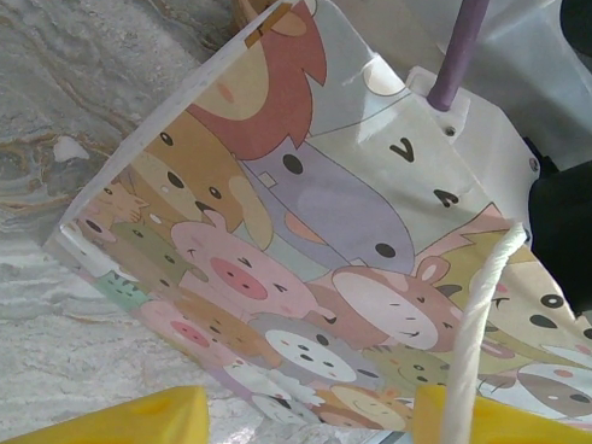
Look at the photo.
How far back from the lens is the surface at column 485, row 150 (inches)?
6.3 in

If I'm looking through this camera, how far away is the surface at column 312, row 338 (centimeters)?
21.5 cm

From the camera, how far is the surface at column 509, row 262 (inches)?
4.8 in

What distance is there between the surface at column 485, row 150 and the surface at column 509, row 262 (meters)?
0.054 m

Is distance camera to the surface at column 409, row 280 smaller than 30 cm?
yes

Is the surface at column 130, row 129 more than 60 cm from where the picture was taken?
no

